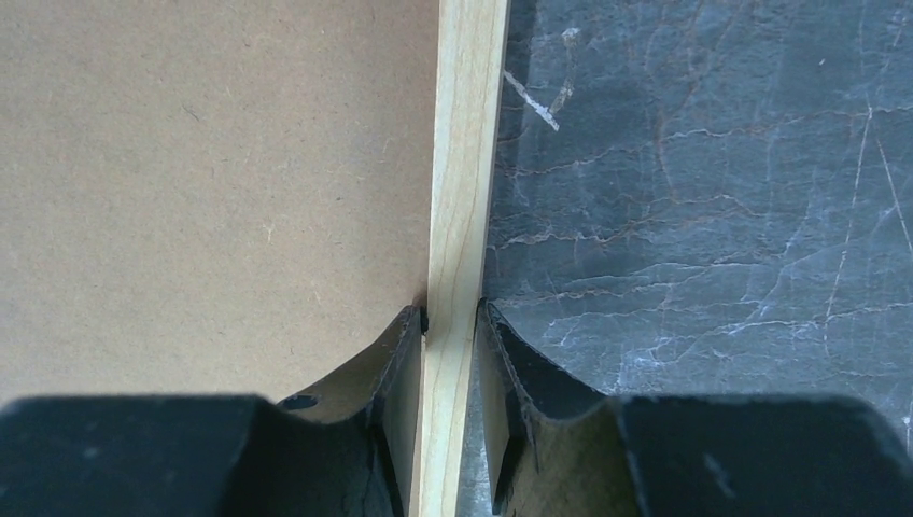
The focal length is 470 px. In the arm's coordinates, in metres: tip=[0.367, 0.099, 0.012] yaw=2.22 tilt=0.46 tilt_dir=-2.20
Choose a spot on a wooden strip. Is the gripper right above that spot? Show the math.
Wooden strip: pixel (464, 117)
Going straight down, the gripper lands at: (450, 308)
Error right in the image ~ 0.005 m
Error up in the image ~ 0.061 m
Image right, in the arm's axes = (cos(yaw), sin(yaw)) = (cos(2.22), sin(2.22)) = (-0.605, 0.797)
Image up, in the arm's axes = (-sin(yaw), cos(yaw)) = (-0.797, -0.605)
Move = error right * image right + error up * image up = 0.005 * (-0.605, 0.797) + 0.061 * (-0.797, -0.605) = (-0.052, -0.033) m
Goal = tip + move = (0.367, 0.099) + (-0.052, -0.033) = (0.315, 0.066) m
Distance to move = sqrt((-0.052)**2 + (-0.033)**2) = 0.062 m
Lined up (within 0.02 m)? 0.062 >= 0.02, so no
